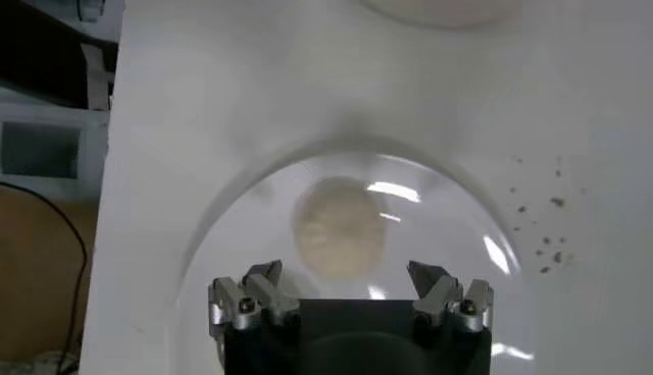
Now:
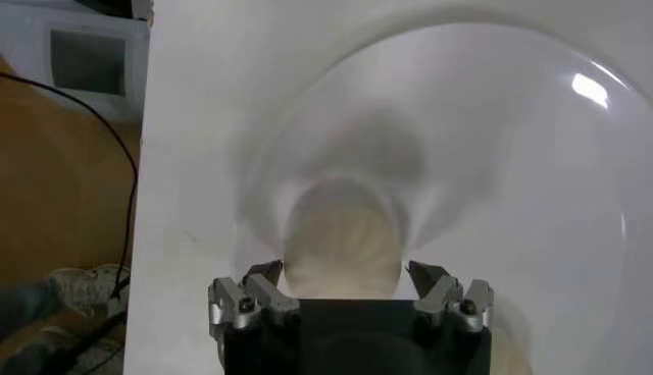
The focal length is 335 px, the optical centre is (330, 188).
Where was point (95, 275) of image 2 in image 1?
[31, 367]
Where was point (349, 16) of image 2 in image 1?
[265, 143]
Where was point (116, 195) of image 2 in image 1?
[62, 275]
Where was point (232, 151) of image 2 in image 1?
[174, 253]
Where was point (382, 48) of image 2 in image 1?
[287, 171]
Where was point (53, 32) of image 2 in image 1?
[5, 124]
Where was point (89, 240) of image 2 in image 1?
[27, 328]
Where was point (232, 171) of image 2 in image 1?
[174, 269]
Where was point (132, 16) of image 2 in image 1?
[87, 107]
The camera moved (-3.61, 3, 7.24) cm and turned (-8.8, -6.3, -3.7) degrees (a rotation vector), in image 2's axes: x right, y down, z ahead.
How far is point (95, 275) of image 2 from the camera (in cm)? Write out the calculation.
In image 1: (31, 367)
Lens distortion: small
Without the rotation = (31, 367) rotated by (8.8, 6.3, 3.7) degrees = (98, 279)
Shift in y = 279 - 275 = 4 px, too small to triangulate
Depth by eye ≈ 93.7 cm
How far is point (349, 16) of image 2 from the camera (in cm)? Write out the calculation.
In image 1: (265, 143)
Lens distortion: small
Without the rotation = (265, 143) rotated by (8.8, 6.3, 3.7) degrees = (306, 87)
Shift in y = 87 - 16 = 71 px
Pixels from centre = 87 - 188 = -101 px
Depth = (focal length × move down - pixels from centre × move ahead) / shift = (335 × 3 - (-101) × 7.24) / 71 = (1005 - (-731.24)) / 71 = 1736.24 / 71 = 24.5 cm
